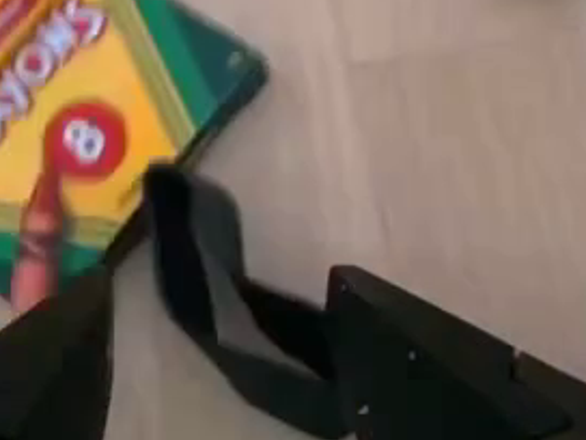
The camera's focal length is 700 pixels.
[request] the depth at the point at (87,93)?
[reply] about 14 cm
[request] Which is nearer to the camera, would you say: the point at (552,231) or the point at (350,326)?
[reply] the point at (350,326)
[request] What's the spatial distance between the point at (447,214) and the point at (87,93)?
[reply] about 8 cm
